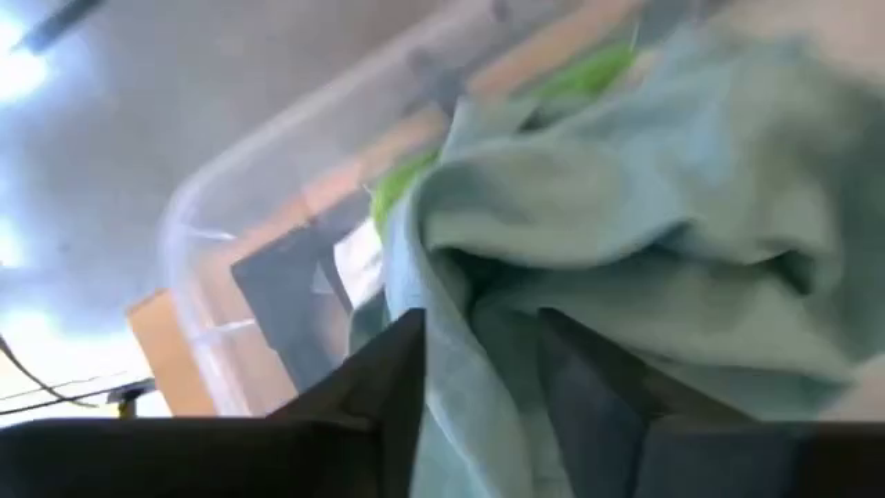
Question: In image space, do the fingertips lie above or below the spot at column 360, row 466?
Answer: above

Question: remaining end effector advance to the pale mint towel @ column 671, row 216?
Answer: around 17 mm

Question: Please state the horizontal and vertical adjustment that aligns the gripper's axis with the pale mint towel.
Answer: right: 49 mm / up: 25 mm

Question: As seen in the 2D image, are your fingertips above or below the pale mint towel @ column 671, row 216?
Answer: below

